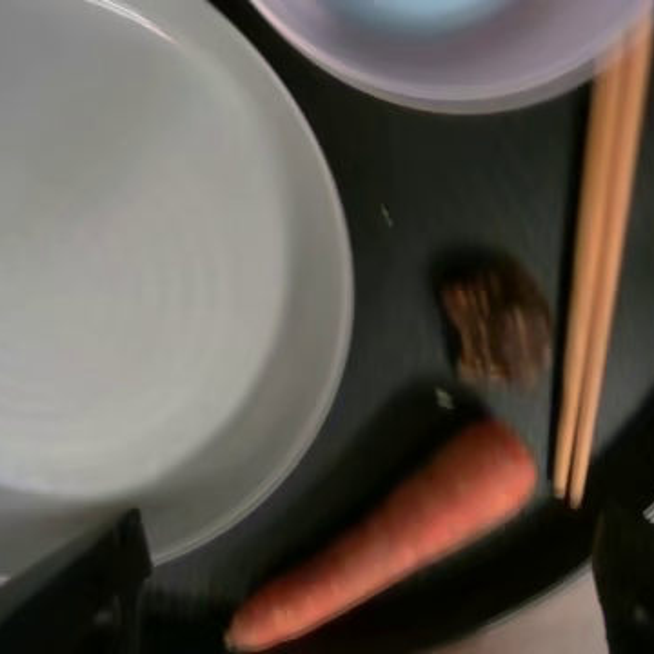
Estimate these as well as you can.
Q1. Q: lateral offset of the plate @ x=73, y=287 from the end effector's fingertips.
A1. 9 centimeters to the left

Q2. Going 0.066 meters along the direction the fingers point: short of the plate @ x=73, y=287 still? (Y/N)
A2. Y

